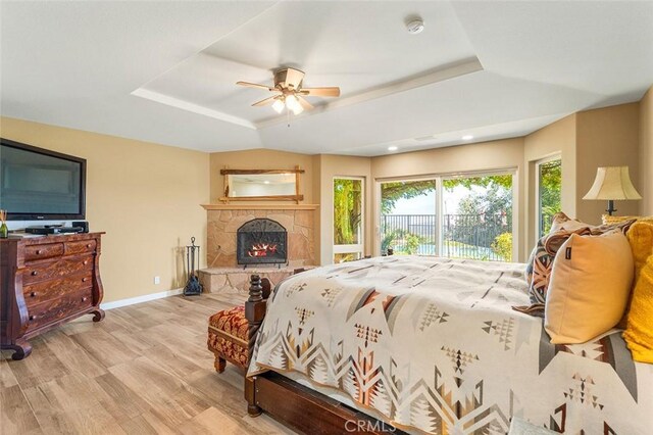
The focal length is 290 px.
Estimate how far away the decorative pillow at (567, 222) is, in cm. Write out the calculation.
Opposite edges: (549, 229), (591, 225)
True size ≈ 26.4 cm
Size in pixels = √((591 − 549)² + (229 − 225)²) = 42 px
Distance = focal length × true size / size in pixels = 290 × 26.4 / 42 = 182.3 cm
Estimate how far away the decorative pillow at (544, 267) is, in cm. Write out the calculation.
Opposite edges: (583, 226), (531, 303)
True size ≈ 42.2 cm
Size in pixels = √((583 − 531)² + (303 − 226)²) = 93 px
Distance = focal length × true size / size in pixels = 290 × 42.2 / 93 = 131.6 cm
